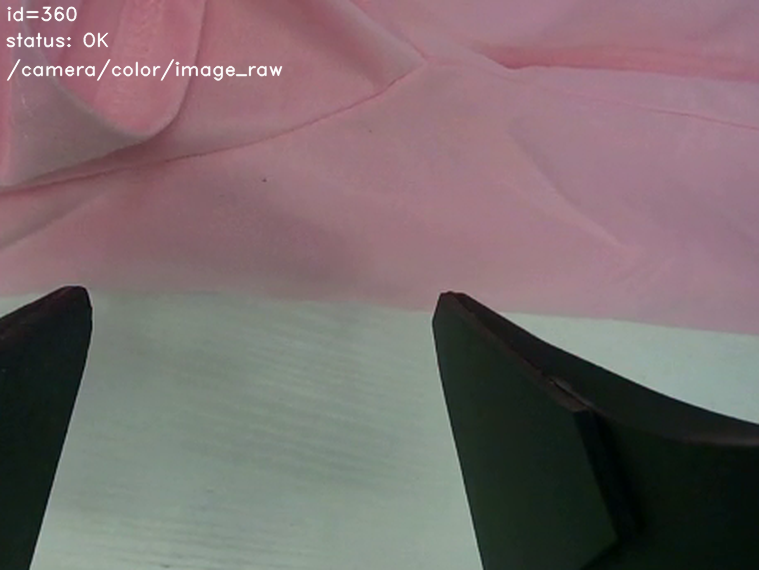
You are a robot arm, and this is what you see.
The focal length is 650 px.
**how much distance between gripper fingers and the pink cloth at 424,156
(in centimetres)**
approx. 8.6 centimeters

